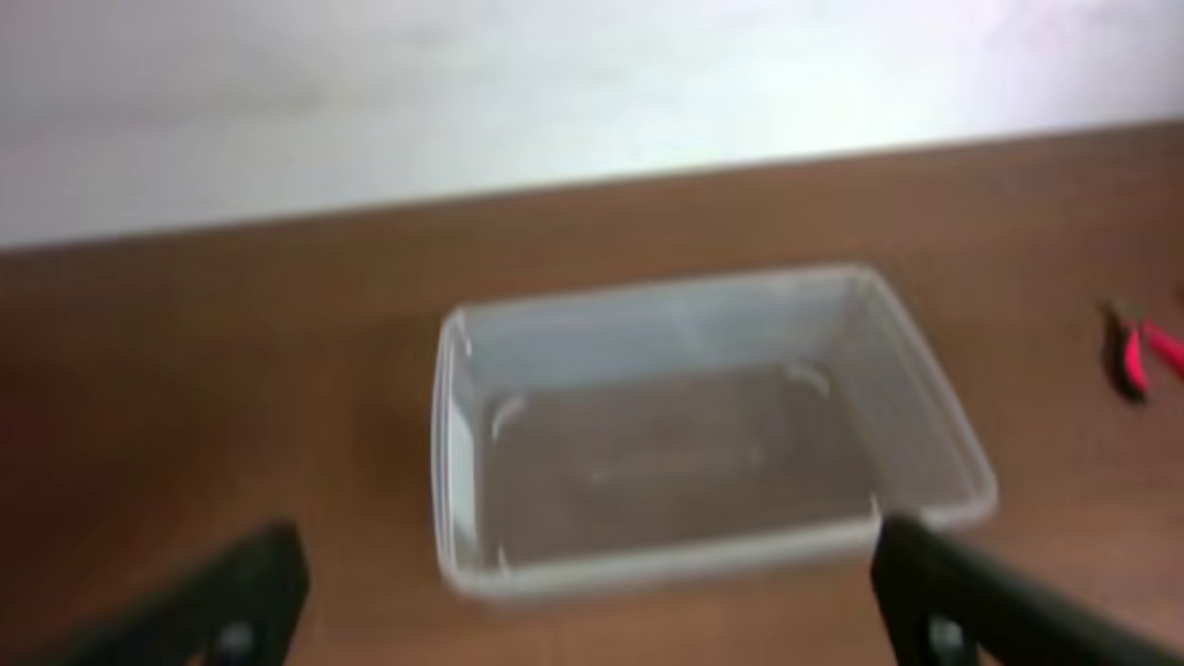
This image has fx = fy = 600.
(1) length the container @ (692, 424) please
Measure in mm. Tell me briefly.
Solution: Based on the photo, the length of the container @ (692, 424) is estimated at 319 mm.
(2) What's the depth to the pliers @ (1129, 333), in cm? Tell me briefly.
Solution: The z-distance from the camera to the pliers @ (1129, 333) is 51.8 cm.
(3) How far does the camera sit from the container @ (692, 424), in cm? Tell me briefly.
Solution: From the viewpoint of this photo, the container @ (692, 424) is 47.1 cm away.
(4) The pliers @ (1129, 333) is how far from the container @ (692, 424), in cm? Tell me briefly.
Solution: The Euclidean distance from the container @ (692, 424) to the pliers @ (1129, 333) measures 39.8 cm.
